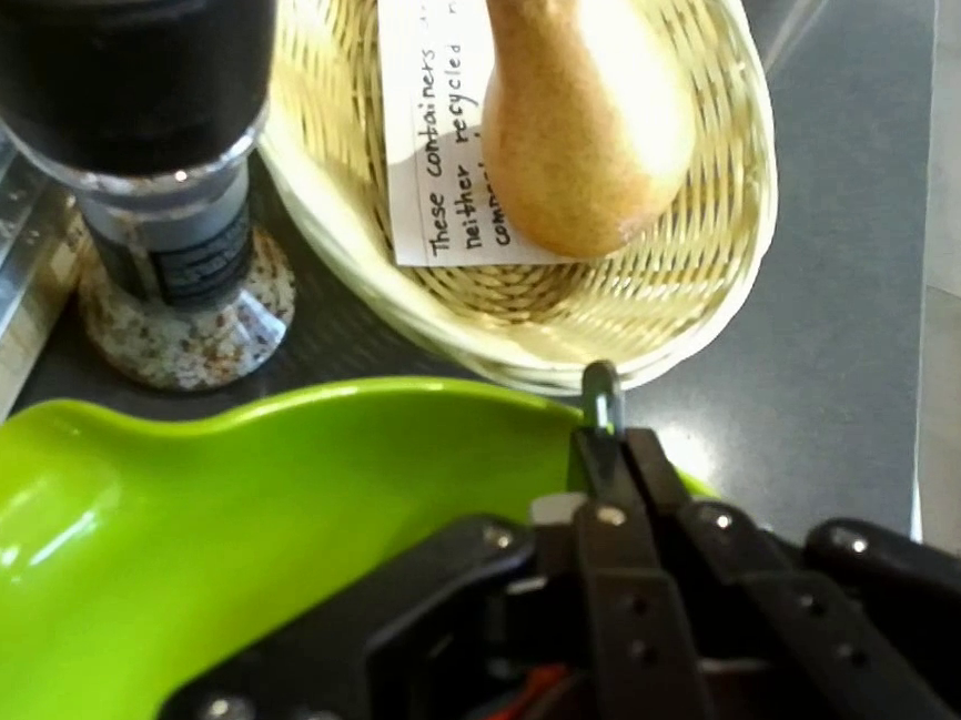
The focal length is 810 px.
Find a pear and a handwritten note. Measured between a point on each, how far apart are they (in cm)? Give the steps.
Pear: pixel (588, 109), depth: about 21.3 cm
Handwritten note: pixel (455, 231), depth: about 26.9 cm
Difference in the image plane: about 4.1 cm
Depth difference = 26.9 - 21.3 = 5.6 cm
Total distance = sqrt(difference in the image plane^2 + depth difference^2) = sqrt(4.1^2 + 5.6^2) = 6.9 cm
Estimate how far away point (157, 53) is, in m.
0.121
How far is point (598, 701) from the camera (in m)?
0.079
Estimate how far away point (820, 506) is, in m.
0.269
